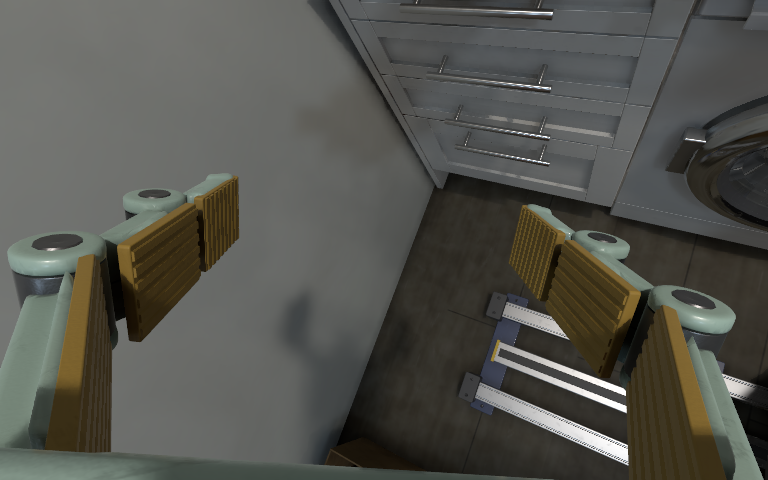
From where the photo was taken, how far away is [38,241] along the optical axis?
4.33 inches

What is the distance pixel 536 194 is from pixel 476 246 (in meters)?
0.232

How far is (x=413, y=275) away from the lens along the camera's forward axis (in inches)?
51.17

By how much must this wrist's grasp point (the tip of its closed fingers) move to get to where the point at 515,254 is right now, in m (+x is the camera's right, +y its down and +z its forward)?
(0.069, 0.012, 0.013)

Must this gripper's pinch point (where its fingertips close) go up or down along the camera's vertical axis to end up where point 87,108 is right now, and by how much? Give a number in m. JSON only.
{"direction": "up", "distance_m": 0.128}

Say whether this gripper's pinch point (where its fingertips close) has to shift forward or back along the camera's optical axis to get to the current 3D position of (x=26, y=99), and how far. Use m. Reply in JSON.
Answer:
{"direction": "forward", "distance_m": 0.179}

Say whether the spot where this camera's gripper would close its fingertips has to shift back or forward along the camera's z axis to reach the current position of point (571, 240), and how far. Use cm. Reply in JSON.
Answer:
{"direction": "back", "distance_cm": 3.5}

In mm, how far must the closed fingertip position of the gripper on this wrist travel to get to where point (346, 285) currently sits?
829

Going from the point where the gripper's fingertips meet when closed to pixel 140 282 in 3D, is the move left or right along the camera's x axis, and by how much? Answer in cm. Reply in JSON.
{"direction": "left", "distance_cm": 6.9}

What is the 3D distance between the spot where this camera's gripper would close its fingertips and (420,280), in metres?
1.101

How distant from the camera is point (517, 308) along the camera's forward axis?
1.129 meters

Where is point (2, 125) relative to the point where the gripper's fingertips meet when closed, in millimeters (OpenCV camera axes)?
(-334, -96, 169)

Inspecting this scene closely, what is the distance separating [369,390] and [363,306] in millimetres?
289

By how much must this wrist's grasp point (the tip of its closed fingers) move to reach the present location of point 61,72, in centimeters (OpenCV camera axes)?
(-30.3, -15.3, 19.7)

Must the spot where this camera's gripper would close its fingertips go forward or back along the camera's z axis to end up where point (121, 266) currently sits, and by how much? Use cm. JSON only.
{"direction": "back", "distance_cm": 8.2}

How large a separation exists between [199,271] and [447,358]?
1.108 meters

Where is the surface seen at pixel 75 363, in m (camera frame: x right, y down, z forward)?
(-0.053, 0.021, 0.072)

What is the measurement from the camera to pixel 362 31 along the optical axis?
717 mm

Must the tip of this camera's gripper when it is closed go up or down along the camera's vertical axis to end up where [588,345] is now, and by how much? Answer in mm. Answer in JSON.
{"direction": "down", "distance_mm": 41}

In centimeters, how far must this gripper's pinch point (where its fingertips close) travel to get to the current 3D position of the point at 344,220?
73.1
